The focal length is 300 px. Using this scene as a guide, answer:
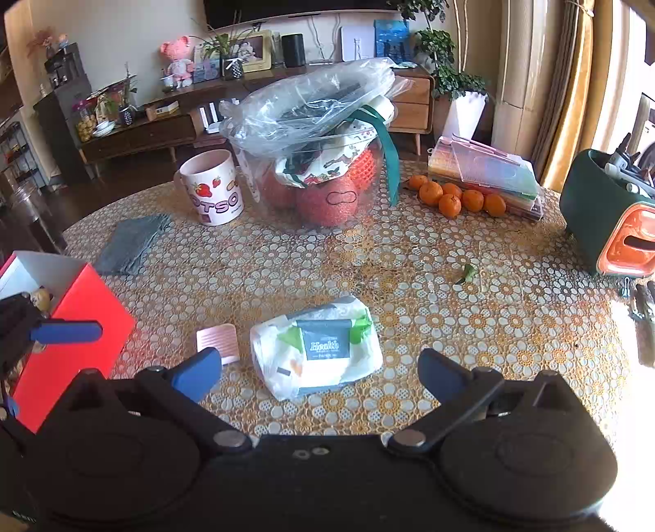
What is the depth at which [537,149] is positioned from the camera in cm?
118.1

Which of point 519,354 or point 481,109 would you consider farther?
point 481,109

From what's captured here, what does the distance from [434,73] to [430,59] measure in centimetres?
11.2

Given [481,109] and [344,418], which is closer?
[344,418]

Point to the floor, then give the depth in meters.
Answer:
[134, 172], 1.797 meters

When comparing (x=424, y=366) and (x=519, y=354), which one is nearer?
(x=424, y=366)

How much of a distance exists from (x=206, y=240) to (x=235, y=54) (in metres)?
1.557

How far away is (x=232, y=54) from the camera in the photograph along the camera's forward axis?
134.4 cm

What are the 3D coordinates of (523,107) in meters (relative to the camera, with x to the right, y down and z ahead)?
(1.010, -0.863, 1.094)

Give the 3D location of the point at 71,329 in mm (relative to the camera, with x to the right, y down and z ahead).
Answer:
(-172, 34, 156)

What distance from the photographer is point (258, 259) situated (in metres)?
0.382

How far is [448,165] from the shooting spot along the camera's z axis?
1.411ft

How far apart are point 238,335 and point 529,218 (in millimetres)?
455

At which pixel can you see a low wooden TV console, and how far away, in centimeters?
(163, 127), 156.8 centimeters

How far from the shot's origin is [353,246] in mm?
384

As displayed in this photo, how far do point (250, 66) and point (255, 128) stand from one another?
5.230 ft

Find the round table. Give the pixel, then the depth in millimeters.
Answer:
(511, 327), 282 millimeters

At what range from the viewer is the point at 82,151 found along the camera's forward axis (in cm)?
168.3

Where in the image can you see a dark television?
[294, 7]

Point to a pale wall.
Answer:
(122, 25)

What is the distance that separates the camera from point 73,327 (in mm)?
157

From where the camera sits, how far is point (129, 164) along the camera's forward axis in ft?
6.272
